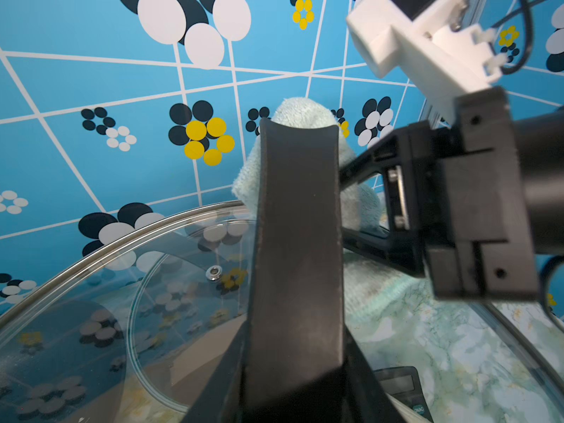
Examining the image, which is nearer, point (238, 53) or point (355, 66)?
point (238, 53)

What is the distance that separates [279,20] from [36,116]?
0.357m

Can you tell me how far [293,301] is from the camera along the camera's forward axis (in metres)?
0.080

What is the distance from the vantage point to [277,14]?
0.349m

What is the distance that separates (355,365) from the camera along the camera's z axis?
0.073m

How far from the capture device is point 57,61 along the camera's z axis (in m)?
0.285

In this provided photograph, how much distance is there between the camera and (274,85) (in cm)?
41.1

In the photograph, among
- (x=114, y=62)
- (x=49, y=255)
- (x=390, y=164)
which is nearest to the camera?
(x=390, y=164)

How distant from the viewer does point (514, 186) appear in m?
0.076

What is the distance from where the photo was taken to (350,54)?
43.5cm

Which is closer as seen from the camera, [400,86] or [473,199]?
[473,199]

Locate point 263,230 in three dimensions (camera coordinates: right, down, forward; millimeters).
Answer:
(-6, 6, 88)

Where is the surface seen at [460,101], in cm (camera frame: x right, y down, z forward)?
(6.7, -3.9, 8.4)

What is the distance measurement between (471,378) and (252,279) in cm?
50.6

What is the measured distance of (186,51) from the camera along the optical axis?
1.082ft

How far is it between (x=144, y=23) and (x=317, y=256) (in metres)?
0.371

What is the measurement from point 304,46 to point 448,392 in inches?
22.88

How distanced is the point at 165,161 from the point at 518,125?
0.437 metres

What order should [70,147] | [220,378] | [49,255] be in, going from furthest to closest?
[49,255] > [70,147] > [220,378]

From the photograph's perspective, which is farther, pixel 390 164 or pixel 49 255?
pixel 49 255

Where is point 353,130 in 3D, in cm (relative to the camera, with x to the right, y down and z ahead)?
(17.1, -18.1, 54.7)

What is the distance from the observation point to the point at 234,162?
1.531 feet

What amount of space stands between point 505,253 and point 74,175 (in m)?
0.487
